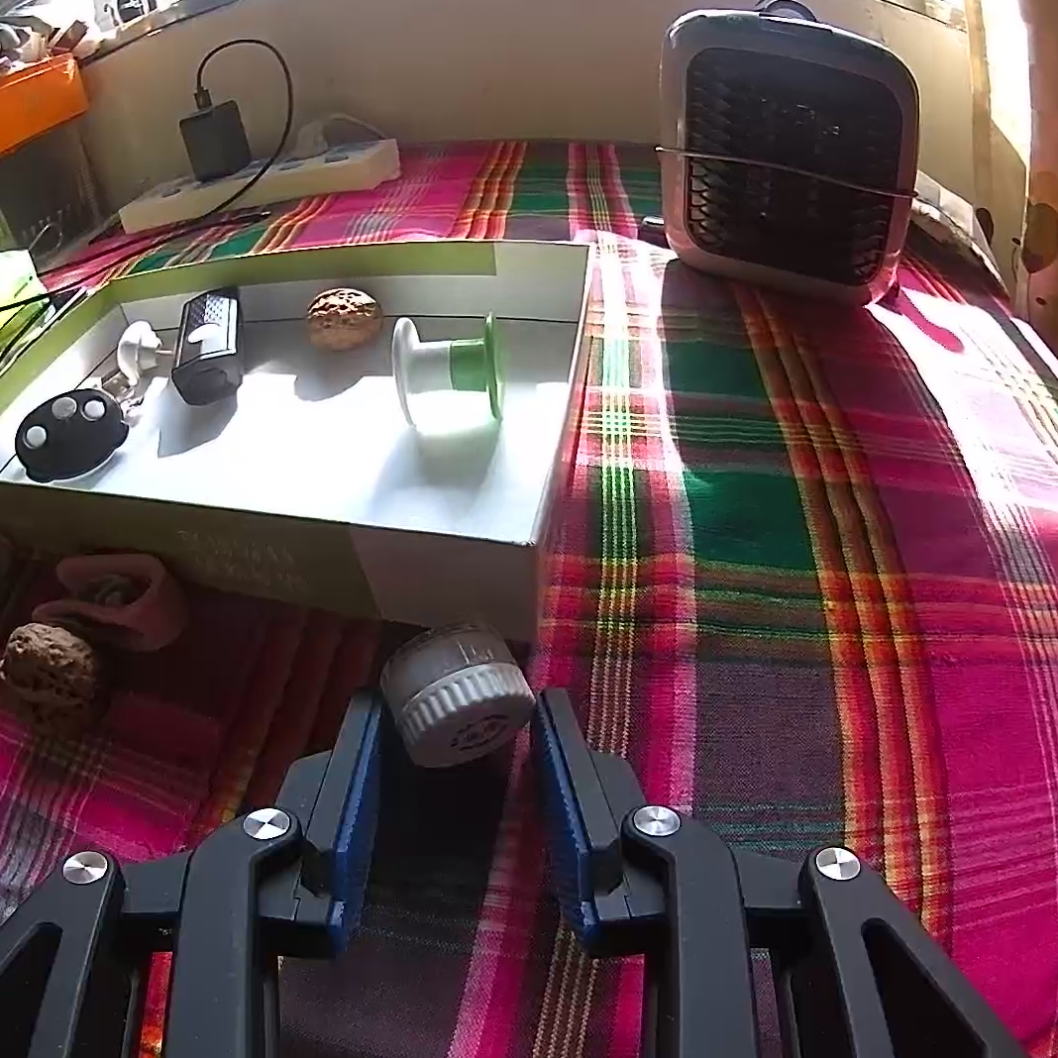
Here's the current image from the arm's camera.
Looking at the white ribbed cap, how wide is it? Report lengths in inches. Tell me briefly. Answer: About 1.0 inches, judging by the image.
How much distance separates the camera from the small fan? Report lengths in inches. Tell me briefly. Answer: It's roughly 7.2 inches from the lens.
What is the Euclidean distance between the white ribbed cap at column 458, row 697 and the small fan at column 790, row 158? Report lengths in inches. Tell me briefly. Answer: Just about 9.7 inches.
